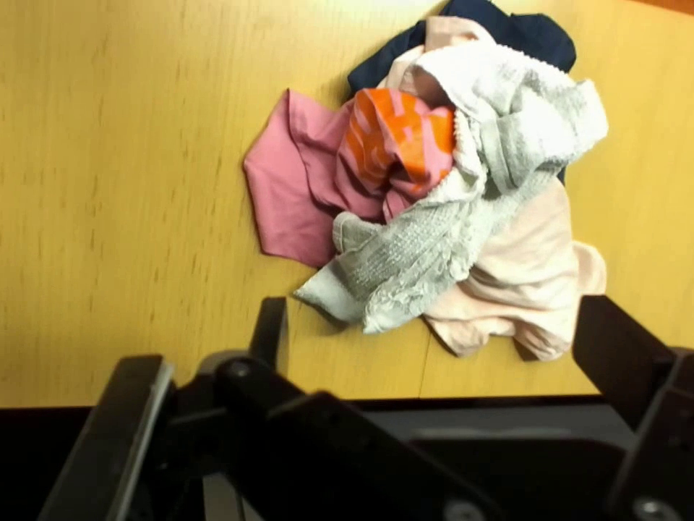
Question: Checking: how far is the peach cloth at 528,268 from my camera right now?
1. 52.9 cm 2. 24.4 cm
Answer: 1

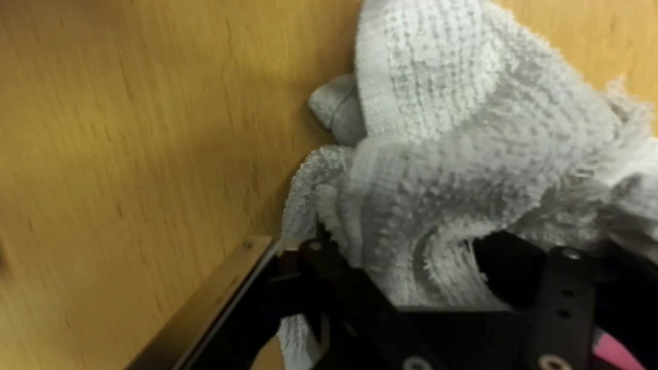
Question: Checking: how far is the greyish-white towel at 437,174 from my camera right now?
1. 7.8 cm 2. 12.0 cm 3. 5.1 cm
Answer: 2

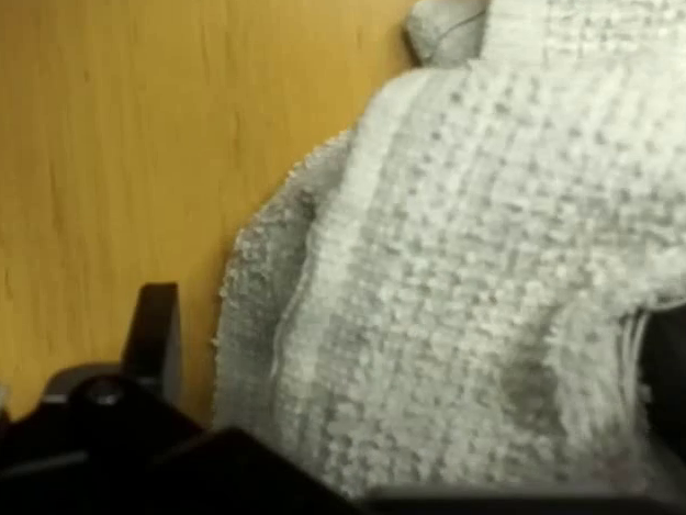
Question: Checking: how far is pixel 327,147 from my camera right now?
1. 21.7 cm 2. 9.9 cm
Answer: 1

